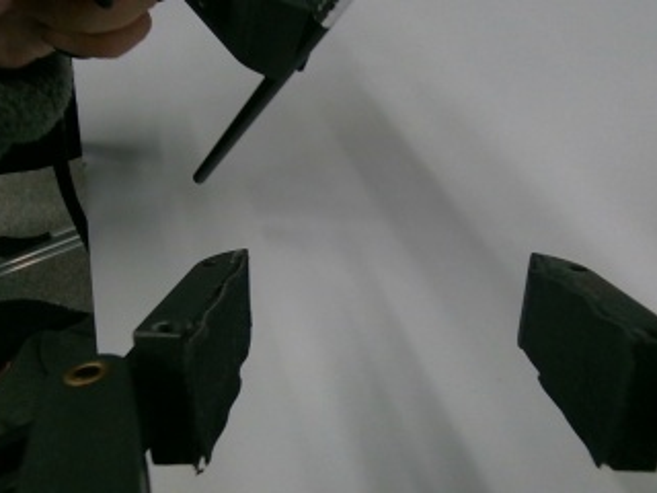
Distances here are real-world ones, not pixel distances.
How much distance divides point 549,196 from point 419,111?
96mm

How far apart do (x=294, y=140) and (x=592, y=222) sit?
17.2cm

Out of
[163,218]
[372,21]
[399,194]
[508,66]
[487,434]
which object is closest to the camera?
[487,434]

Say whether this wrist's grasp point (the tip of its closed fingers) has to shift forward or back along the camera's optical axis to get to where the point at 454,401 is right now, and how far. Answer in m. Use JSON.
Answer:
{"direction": "forward", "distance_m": 0.057}

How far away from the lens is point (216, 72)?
0.346 m

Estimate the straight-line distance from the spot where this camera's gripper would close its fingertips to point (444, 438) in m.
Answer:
0.087

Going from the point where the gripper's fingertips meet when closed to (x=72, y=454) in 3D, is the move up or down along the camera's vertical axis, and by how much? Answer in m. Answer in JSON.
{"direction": "down", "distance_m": 0.018}

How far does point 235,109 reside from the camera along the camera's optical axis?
312 millimetres

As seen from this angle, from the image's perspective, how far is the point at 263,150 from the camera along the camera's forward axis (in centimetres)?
27.9

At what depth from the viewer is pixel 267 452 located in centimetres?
17.3

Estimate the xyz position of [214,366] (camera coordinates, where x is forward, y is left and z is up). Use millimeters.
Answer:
(80, 20, -21)

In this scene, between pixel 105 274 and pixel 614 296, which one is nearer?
pixel 614 296

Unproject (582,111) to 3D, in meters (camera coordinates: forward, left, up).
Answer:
(0.246, -0.143, 0.076)

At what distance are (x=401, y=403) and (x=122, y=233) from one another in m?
0.186

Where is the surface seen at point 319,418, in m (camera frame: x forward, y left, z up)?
(0.176, 0.003, -0.068)

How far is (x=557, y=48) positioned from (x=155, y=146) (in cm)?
27.4

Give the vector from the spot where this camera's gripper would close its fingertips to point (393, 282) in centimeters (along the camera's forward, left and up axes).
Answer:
(9.4, -1.8, -1.0)

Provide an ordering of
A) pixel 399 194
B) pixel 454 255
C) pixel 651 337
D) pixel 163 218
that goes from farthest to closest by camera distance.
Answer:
1. pixel 163 218
2. pixel 399 194
3. pixel 454 255
4. pixel 651 337

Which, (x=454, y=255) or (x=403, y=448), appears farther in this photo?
(x=454, y=255)

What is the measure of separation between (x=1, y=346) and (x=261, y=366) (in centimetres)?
22.4

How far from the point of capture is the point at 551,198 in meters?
0.215

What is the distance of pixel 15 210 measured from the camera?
3.861ft

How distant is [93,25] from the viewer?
0.174 meters

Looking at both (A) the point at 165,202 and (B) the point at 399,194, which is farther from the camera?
(A) the point at 165,202

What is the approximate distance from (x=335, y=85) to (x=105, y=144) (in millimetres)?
168

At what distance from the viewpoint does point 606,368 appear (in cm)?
7.5

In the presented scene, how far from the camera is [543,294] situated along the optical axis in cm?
9.7
